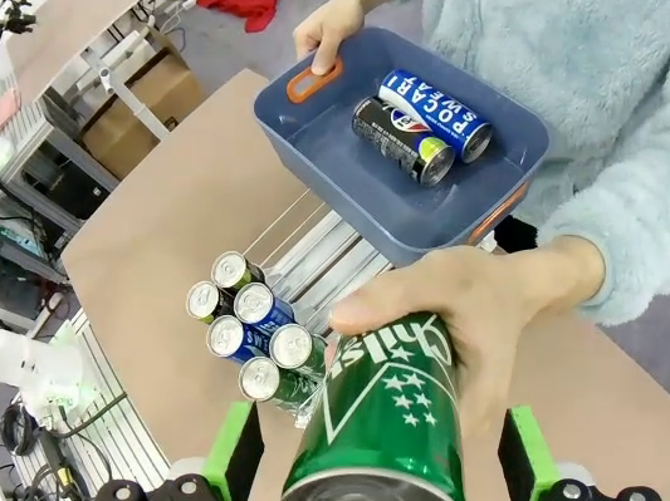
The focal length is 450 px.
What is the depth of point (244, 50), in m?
2.221
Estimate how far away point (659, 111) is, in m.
0.322
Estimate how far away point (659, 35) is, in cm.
30.2
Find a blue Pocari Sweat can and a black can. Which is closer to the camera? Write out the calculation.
Blue Pocari Sweat can: pixel (235, 340), depth: about 52.1 cm
Black can: pixel (402, 138), depth: about 44.6 cm
Compare the depths: 44.6 < 52.1
Answer: black can
